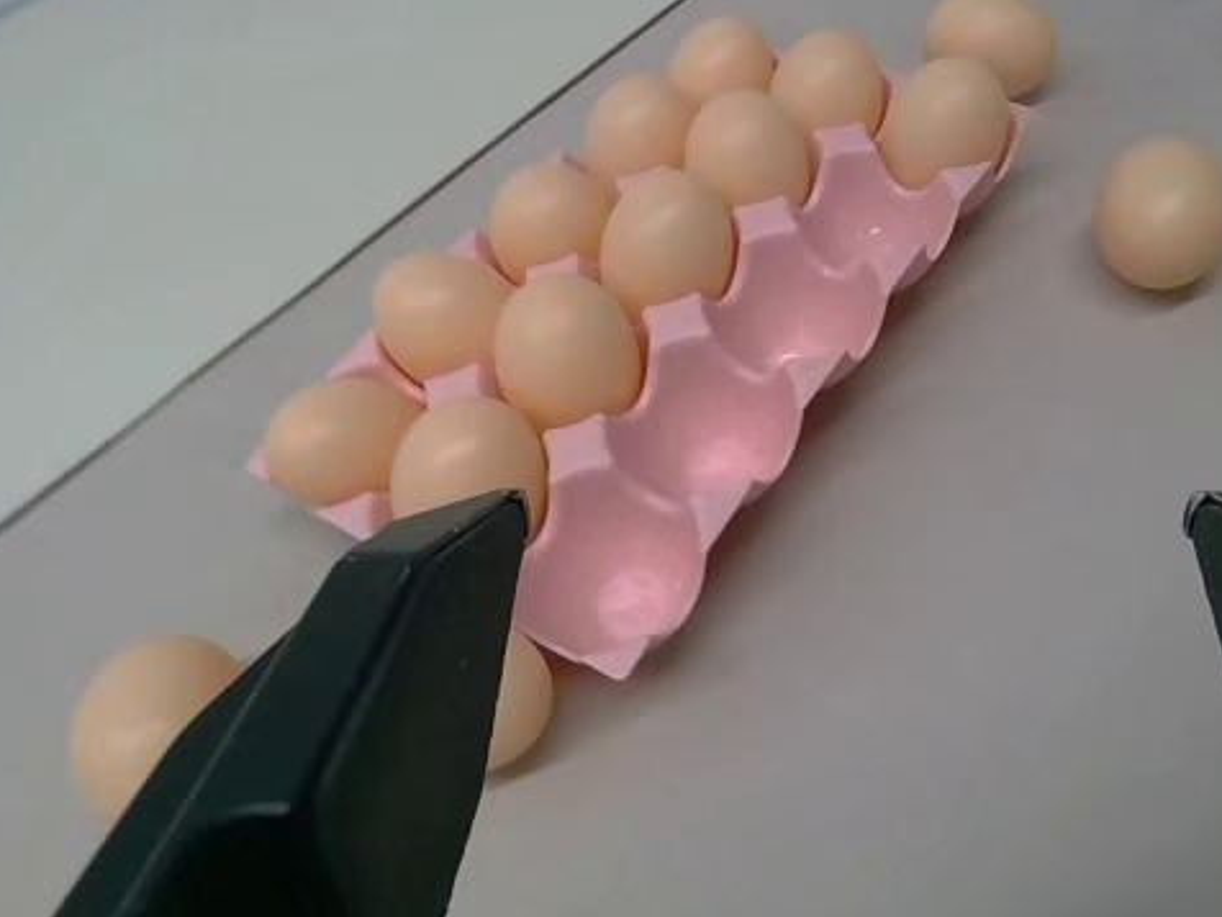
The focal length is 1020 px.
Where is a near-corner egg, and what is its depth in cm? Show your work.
Location: (668, 237)
Edge pixels: (601, 253), (733, 223)
Apparent size = sqrt((733 - 601)^2 + (253 - 223)^2) = 135 px
Actual size ≈ 3.8 cm
Depth = focal length * actual size / apparent size = 1020 * 3.8 / 135 = 28.7 cm
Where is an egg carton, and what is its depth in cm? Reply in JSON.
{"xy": [650, 481], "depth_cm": 25.4}
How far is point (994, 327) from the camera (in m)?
0.297
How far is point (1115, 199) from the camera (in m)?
0.282
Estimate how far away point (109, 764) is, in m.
0.215
